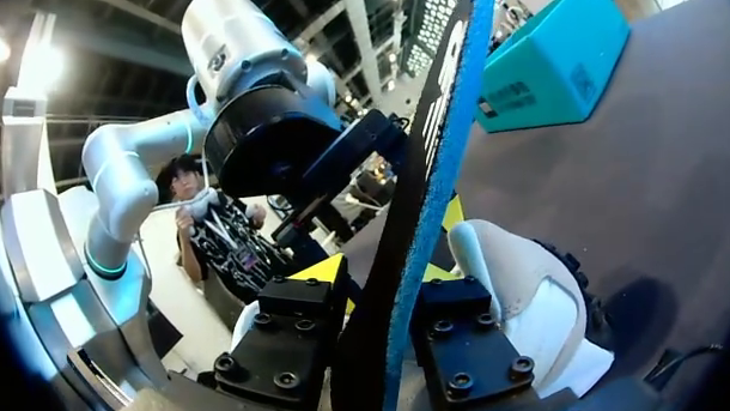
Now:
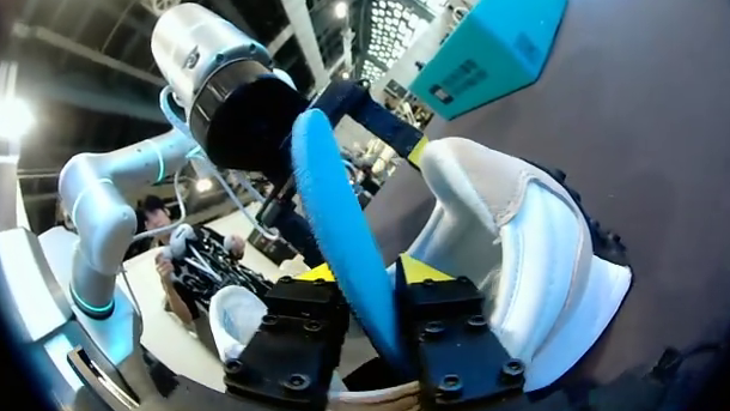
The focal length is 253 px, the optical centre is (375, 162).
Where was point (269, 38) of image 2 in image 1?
[319, 11]
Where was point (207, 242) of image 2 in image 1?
[229, 209]
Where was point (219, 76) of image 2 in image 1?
[239, 104]
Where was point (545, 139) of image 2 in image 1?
[581, 196]
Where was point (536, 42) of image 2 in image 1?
[593, 76]
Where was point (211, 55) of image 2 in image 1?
[237, 60]
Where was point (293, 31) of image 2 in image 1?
[345, 7]
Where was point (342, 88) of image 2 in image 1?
[378, 123]
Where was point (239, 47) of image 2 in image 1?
[270, 52]
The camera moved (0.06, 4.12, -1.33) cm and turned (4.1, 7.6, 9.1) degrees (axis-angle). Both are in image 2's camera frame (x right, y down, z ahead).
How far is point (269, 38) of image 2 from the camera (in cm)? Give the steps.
Match in image 1: (319, 11)
Lens distortion: too large to triangulate
Estimated depth: about 560.0 cm
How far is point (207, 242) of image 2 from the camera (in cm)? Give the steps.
Match in image 1: (229, 209)
Lens distortion: too large to triangulate
Estimated depth: about 102.5 cm
